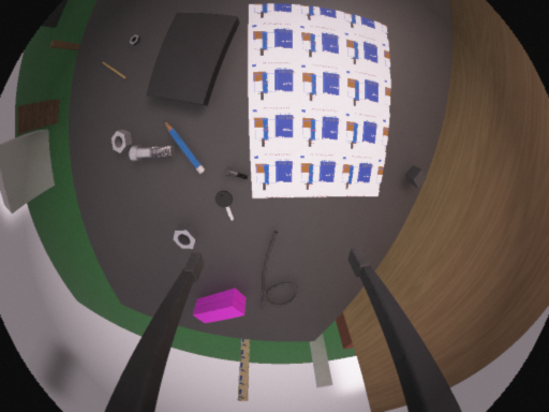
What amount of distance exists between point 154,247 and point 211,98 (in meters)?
0.300

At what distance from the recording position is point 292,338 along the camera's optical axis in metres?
0.515

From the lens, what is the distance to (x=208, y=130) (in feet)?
0.739

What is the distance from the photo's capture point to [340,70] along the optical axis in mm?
191

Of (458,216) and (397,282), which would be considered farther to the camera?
(397,282)

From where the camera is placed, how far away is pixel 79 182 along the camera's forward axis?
0.238 metres

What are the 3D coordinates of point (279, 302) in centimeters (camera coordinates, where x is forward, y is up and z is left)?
(39.8, -23.0, -1.2)

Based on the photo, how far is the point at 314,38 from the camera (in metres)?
0.169

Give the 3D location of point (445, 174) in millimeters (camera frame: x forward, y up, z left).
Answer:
(341, 86, -467)

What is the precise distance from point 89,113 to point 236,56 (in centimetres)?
29.2

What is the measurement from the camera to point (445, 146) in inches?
13.30

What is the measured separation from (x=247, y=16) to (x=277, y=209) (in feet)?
0.972

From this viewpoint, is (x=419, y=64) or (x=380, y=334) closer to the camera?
(x=419, y=64)

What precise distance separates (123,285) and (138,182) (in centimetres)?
38.3

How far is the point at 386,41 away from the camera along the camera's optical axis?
16.1 centimetres

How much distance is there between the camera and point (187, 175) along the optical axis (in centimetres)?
25.3

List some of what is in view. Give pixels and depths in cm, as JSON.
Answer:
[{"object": "nut", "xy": [183, 239], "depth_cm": 29.6}, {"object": "pencil", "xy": [184, 148], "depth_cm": 22.6}, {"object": "bolt", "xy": [235, 173], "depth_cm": 24.6}, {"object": "key", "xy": [224, 201], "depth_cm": 27.1}, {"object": "box", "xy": [192, 57], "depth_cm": 15.9}, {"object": "block", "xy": [415, 176], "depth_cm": 24.0}]

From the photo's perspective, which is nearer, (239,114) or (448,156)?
(239,114)
